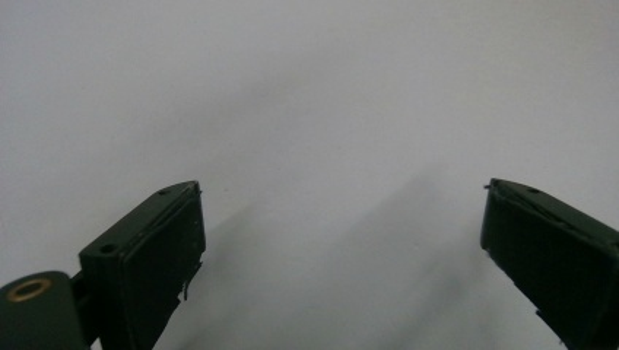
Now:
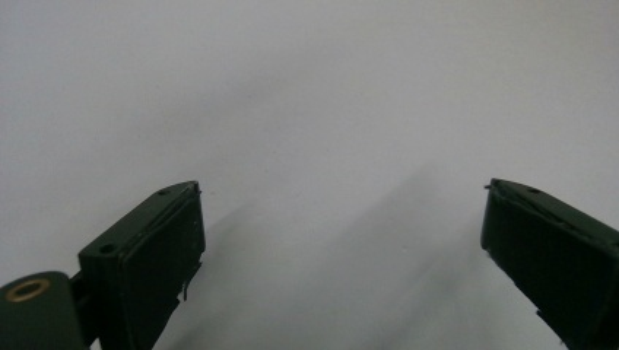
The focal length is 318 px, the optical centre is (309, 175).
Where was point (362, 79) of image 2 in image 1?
[373, 80]
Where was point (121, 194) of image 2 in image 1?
[137, 190]
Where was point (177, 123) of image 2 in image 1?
[191, 122]
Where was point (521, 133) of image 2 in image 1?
[534, 134]
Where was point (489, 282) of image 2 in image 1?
[499, 283]
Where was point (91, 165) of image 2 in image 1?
[108, 162]
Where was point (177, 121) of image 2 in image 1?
[191, 120]
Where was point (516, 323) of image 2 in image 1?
[526, 324]
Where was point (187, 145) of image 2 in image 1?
[201, 143]
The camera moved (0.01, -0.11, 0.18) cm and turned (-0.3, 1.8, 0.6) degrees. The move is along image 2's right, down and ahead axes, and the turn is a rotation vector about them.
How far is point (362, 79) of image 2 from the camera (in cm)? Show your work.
Match in image 1: (373, 80)
Lens distortion: small
Corrected for the turn = (373, 80) rotated by (0.3, -1.8, -0.6) degrees = (362, 78)
Shift in y = 78 − 79 = -1 px, too small to triangulate
Depth by eye ≈ 14.8 cm
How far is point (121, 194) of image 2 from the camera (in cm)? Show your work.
Match in image 1: (137, 190)
Lens distortion: small
Corrected for the turn = (137, 190) rotated by (0.3, -1.8, -0.6) degrees = (124, 190)
Shift in y = 190 − 194 = -4 px, too small to triangulate
Depth by eye ≈ 12.0 cm
